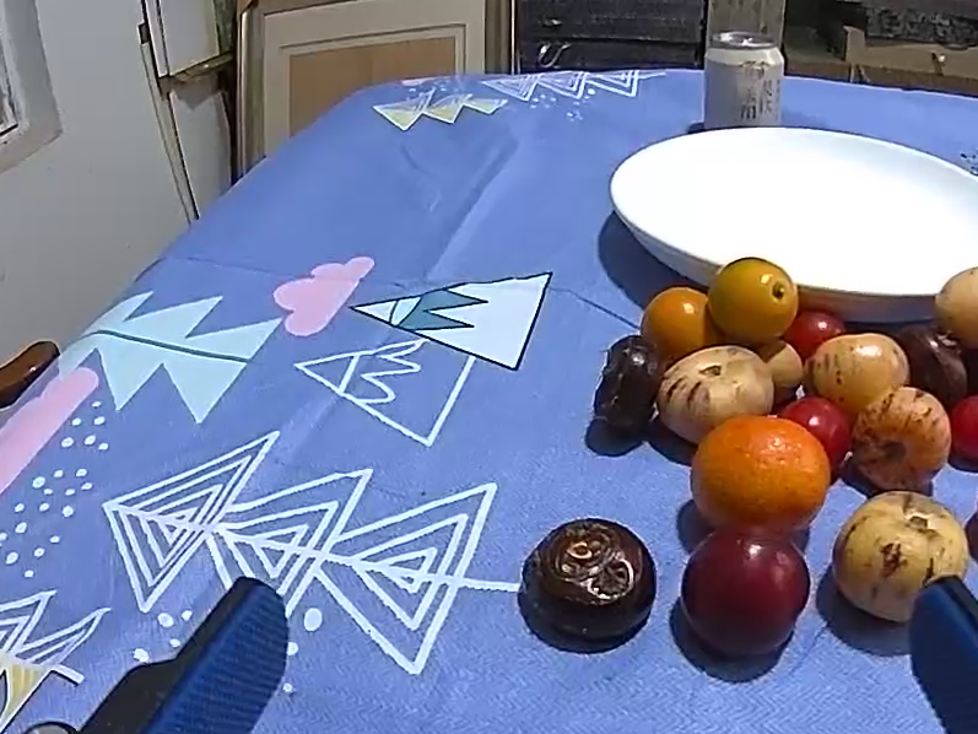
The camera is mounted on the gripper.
**Which side of the photo is the white plate @ [854, 182] not on, right or left?**
left

**Sliding the camera sideways to get the dark red plum out of the shot quickest, which way should it move, right or left?**
left

**If you nudge a selection box from the dark red plum to the dark brown fruit @ [587, 583] on this image using arrow keys, do you press left or right?**
left

